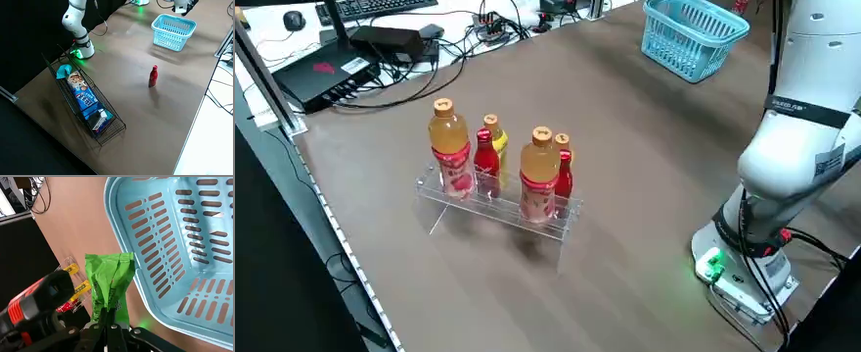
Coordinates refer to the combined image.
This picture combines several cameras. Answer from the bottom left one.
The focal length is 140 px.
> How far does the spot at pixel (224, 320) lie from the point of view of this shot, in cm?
Maybe 25.0 cm.
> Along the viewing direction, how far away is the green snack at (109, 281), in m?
It's 0.145 m away.
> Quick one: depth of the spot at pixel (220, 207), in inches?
Depth: 11.2 in.
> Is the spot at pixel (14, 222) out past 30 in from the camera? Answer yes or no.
Yes.
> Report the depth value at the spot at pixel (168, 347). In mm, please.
Approximately 85 mm.
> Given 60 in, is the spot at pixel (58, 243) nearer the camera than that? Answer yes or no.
Yes.
